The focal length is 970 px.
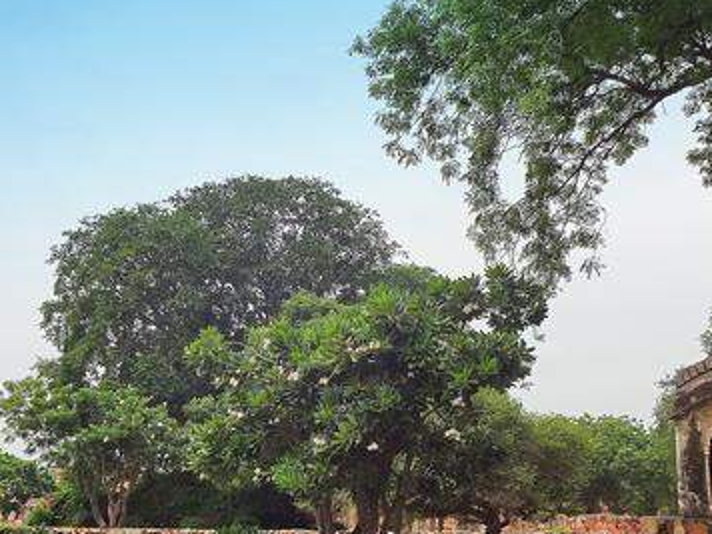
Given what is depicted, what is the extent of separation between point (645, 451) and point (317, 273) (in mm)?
18494

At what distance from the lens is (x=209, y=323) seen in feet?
126

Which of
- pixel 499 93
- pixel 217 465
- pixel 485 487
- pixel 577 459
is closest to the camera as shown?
pixel 499 93

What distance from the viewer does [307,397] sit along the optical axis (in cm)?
1315

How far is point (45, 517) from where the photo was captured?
33002 mm

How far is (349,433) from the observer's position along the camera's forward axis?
1212 cm

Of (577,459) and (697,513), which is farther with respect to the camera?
(577,459)

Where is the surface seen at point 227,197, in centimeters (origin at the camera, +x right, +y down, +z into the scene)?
(-577, -312, 4324)

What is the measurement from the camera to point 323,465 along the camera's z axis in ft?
40.6

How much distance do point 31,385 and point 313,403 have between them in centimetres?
2047

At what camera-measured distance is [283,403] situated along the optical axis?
43.1ft

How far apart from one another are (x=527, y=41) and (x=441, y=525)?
18.7 meters

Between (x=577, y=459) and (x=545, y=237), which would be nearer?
(x=545, y=237)

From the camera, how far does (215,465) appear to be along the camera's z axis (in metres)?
13.7

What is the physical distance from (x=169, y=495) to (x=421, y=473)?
1972cm

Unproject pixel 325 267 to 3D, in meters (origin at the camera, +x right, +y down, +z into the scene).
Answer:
(-1.34, 0.00, 41.36)

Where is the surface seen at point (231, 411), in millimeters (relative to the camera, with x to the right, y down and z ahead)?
(-1751, 2015, 13503)

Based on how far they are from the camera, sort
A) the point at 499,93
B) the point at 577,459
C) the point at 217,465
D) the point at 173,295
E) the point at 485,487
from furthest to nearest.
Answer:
the point at 173,295, the point at 577,459, the point at 485,487, the point at 217,465, the point at 499,93

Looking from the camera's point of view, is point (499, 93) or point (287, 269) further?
point (287, 269)

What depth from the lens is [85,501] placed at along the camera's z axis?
3204 cm

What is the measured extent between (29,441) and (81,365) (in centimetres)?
632

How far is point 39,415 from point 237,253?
41.7 ft

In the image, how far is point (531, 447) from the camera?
20.6 m
